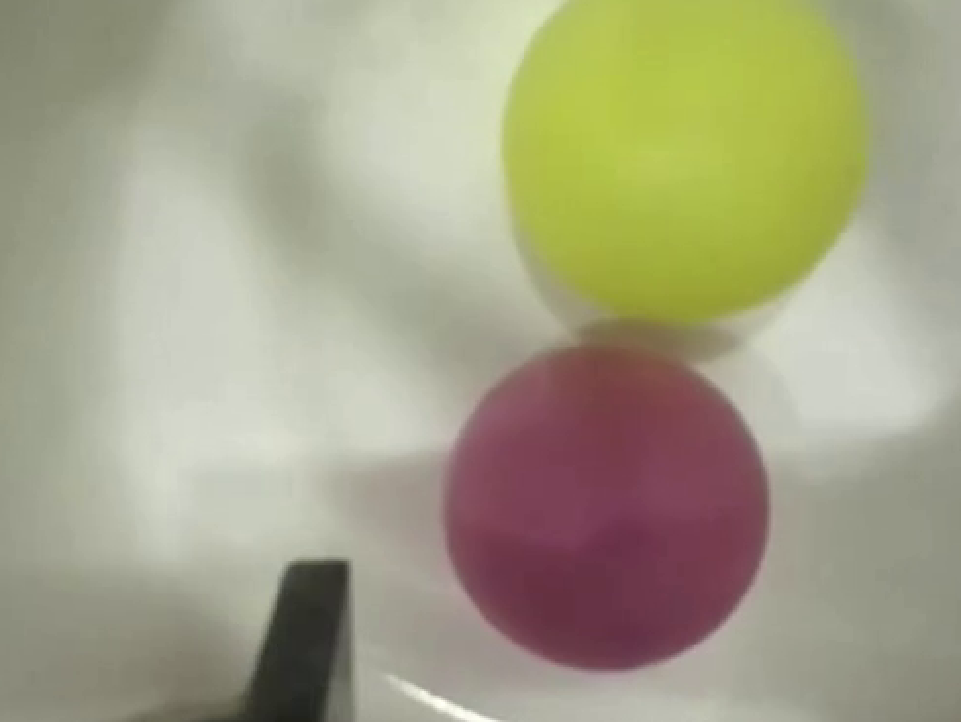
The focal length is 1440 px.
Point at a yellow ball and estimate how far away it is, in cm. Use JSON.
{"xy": [687, 142], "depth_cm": 14.3}
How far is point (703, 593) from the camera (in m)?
0.17
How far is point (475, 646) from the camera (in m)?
0.19
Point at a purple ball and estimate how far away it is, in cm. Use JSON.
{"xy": [605, 509], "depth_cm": 17.0}
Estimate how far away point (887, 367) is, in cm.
18.6
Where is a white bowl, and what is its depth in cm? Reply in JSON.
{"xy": [18, 206], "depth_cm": 14.8}
